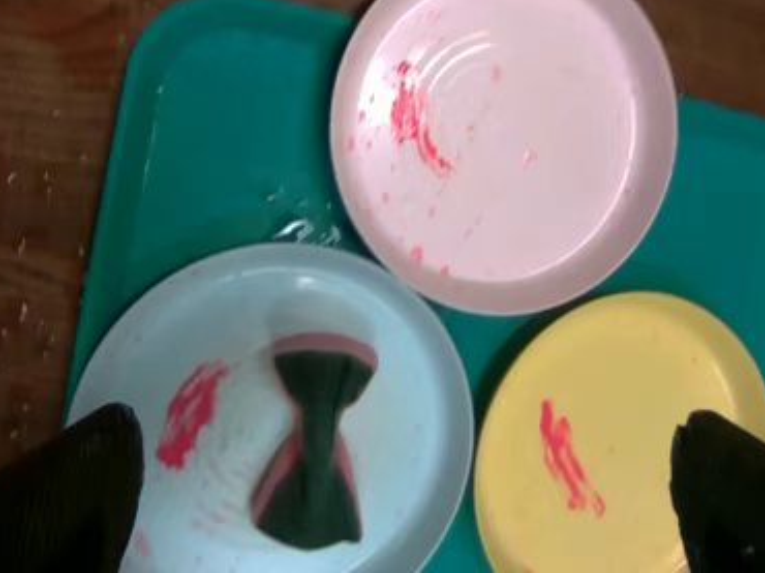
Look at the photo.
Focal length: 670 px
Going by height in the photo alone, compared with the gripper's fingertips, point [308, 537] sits lower.
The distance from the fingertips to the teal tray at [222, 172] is 250 mm.
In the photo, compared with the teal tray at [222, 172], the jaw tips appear lower.
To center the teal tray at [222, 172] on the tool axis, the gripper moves 90 mm to the left and 58 mm down.
